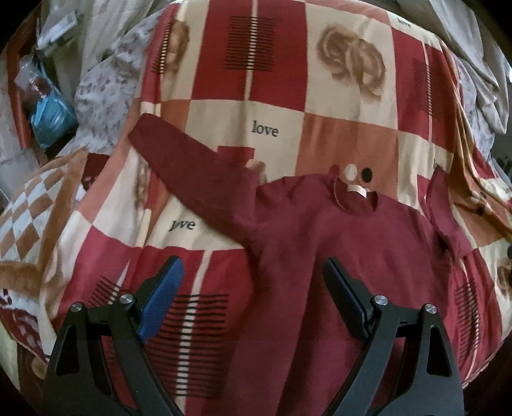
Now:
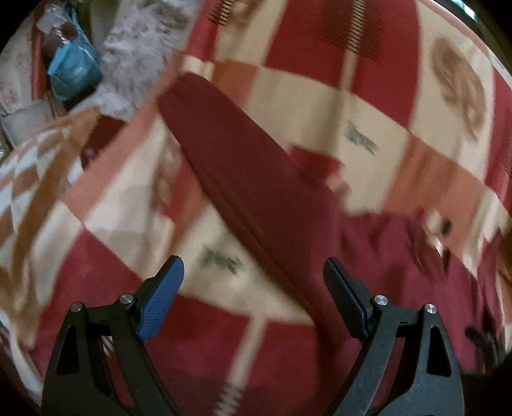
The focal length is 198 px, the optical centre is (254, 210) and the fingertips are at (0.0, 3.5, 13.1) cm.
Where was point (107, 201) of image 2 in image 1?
[105, 207]
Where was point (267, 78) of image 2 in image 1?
[196, 106]
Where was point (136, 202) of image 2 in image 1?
[125, 203]
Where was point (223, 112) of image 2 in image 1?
[172, 136]
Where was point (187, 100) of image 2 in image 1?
[148, 133]
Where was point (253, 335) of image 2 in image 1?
[205, 261]
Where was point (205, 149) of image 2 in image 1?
[164, 162]
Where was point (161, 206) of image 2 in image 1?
[142, 203]
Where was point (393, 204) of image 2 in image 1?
[304, 167]
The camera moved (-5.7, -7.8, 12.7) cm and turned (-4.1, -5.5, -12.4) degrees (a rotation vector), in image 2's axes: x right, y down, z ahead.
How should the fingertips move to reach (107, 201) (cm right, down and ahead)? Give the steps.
In image 1: (105, 207)
Lens distortion: too large to triangulate
Depth by eye ≈ 22.0 cm
Right of the camera ≈ -20.5 cm
Down from the camera ≈ -1.2 cm
From the fingertips = (right, down, depth) − fingertips = (-20.5, -1.2, 22.0) − (0.0, 3.5, 13.1) = (-20.5, -4.7, 8.9) cm
If I closed now, would that point be between the fingertips? no
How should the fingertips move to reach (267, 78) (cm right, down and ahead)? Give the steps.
In image 1: (196, 106)
Lens distortion: too large to triangulate
Depth by eye ≈ 24.4 cm
Right of the camera ≈ 1.9 cm
Down from the camera ≈ -19.4 cm
From the fingertips = (right, down, depth) − fingertips = (1.9, -19.4, 24.4) − (0.0, 3.5, 13.1) = (1.9, -22.9, 11.3) cm
If I closed now, would that point be between the fingertips? no
